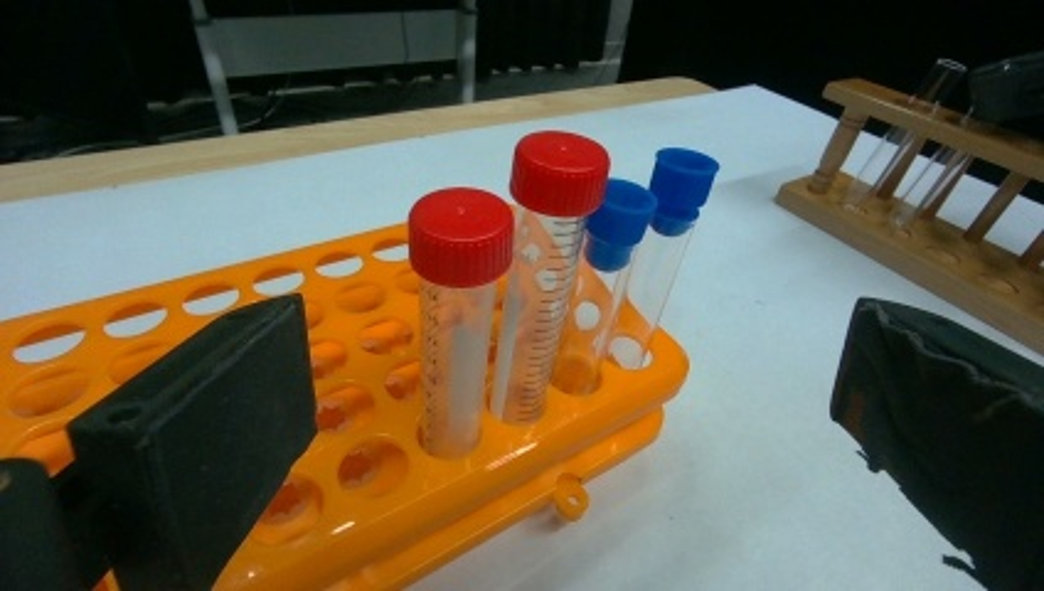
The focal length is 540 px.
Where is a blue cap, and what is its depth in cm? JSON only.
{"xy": [685, 168], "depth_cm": 13.5}
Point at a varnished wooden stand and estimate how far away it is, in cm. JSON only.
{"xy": [988, 277], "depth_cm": 30.8}
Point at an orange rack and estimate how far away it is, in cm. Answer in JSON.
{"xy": [382, 510], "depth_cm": 13.2}
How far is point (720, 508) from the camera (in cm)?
19.4
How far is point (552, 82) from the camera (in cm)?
235.4
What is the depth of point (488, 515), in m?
0.161
